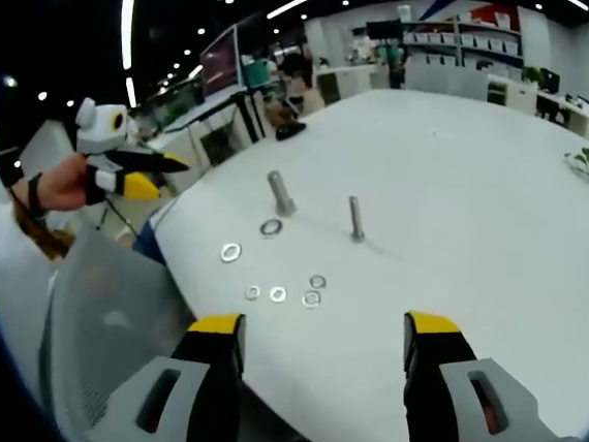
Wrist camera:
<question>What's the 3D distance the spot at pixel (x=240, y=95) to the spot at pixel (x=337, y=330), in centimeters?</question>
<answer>69.9 cm</answer>
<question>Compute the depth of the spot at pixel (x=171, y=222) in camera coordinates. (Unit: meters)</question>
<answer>0.441 m</answer>
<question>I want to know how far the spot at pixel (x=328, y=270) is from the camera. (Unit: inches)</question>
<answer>9.4 in</answer>
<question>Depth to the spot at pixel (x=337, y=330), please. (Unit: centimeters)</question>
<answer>18.3 cm</answer>
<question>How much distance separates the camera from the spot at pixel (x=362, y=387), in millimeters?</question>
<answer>135 mm</answer>
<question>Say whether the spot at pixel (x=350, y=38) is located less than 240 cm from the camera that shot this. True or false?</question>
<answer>false</answer>
